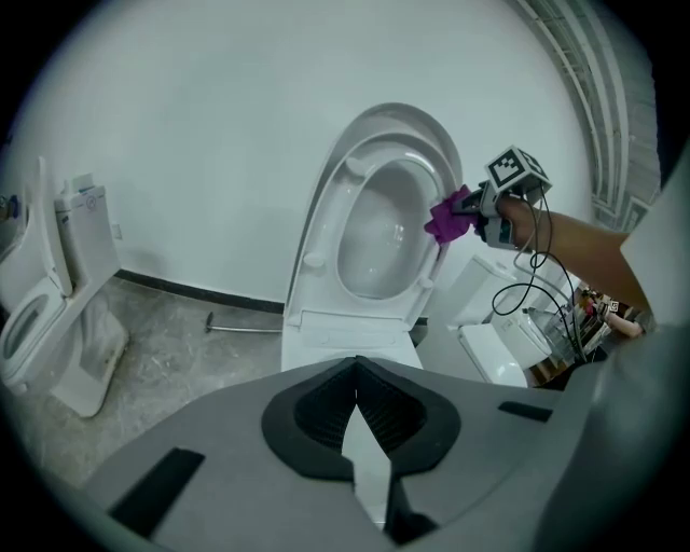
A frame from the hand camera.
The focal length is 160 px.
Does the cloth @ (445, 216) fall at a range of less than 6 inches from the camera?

No.

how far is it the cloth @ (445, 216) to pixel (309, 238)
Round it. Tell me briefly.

It's about 12 inches.

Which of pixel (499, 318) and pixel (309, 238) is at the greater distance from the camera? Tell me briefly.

Farther: pixel (499, 318)

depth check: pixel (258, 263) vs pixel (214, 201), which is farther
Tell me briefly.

That's pixel (258, 263).

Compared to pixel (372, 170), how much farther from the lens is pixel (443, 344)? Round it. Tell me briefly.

Close to 17 inches.

